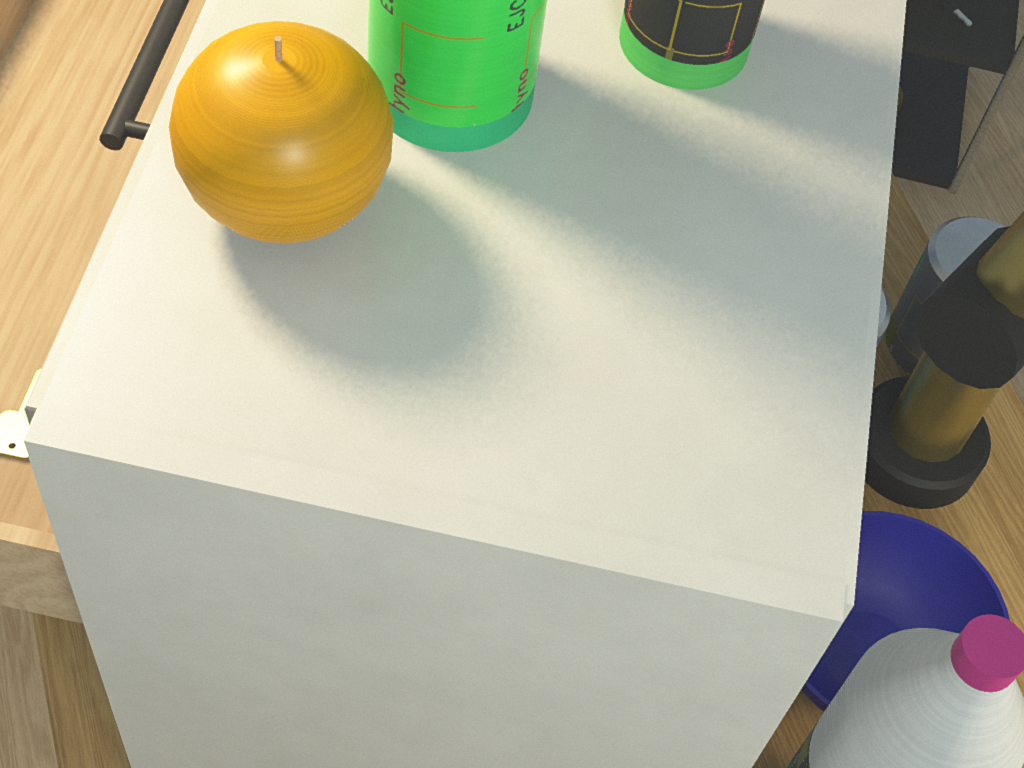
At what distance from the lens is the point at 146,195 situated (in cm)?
61.5

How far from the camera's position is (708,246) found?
2.053ft

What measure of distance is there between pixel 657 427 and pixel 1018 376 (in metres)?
1.704

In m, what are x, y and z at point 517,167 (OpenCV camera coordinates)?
(0.002, -0.088, 0.640)

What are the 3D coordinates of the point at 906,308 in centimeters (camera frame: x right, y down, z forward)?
(27.9, -5.3, 111.5)

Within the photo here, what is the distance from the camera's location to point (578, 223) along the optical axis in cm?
62.6

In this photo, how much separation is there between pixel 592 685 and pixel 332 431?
0.153 m

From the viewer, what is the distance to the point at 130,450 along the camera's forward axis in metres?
0.552

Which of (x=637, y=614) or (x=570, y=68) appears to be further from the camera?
(x=570, y=68)

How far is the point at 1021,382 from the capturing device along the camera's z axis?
215.2 cm

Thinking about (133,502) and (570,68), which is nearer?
(133,502)

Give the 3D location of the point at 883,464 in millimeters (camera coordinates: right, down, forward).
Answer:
(251, 54, 1065)

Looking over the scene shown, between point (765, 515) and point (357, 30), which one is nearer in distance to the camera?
point (765, 515)

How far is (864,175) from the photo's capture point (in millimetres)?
654

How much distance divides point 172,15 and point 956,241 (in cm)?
57.5

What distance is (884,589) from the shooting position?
1039mm

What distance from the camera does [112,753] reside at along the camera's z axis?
0.944 m

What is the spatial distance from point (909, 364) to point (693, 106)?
0.525 metres

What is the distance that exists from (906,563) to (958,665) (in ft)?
1.130

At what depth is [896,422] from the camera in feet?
3.494

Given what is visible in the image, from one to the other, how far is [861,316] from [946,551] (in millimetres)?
446
